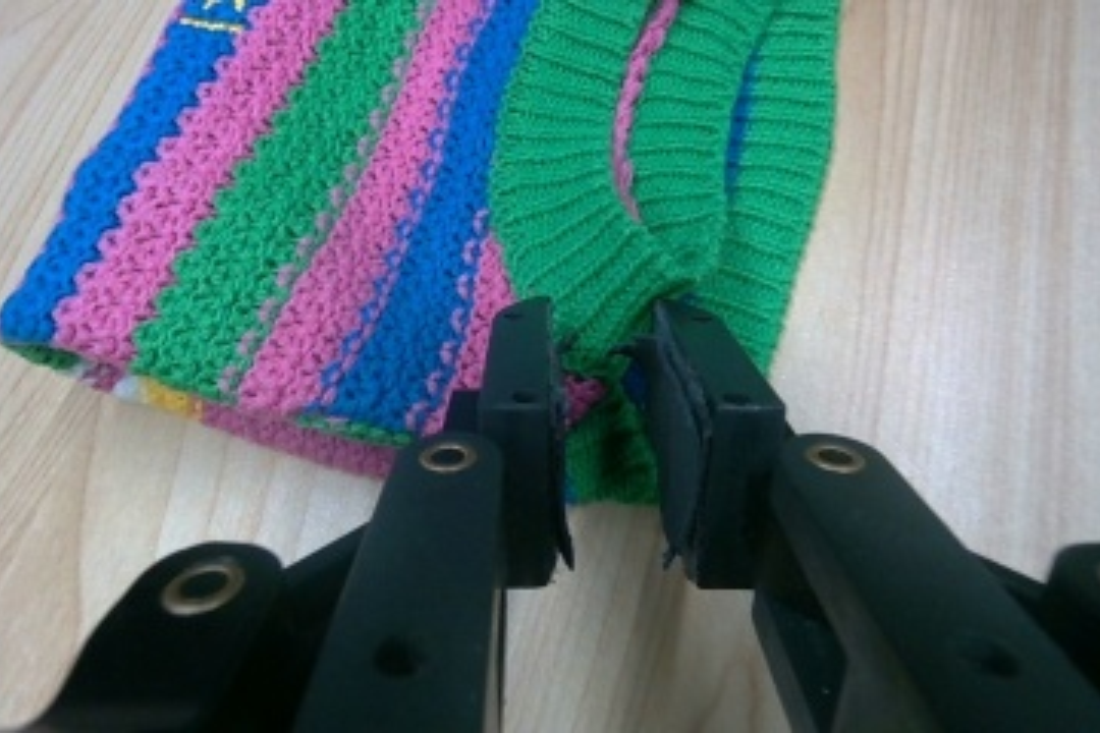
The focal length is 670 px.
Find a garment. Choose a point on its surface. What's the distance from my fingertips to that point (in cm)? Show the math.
Where the fingertips would meet: at (610, 410), depth ≈ 11.4 cm
Garment: at (380, 166), depth ≈ 12.0 cm
Forward = object depth - fingertip depth = 12.0 - 11.4 = 0.6 cm
Right of the fingertips ≈ -4.1 cm
Down from the fingertips ≈ -4.4 cm
Total distance = sqrt(forward^2 + right^2 + down^2) = sqrt(0.6^2 + (-4.1)^2 + (-4.4)^2) = 6.0 cm
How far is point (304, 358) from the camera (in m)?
0.10
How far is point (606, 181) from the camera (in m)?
0.11
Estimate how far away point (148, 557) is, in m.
0.12
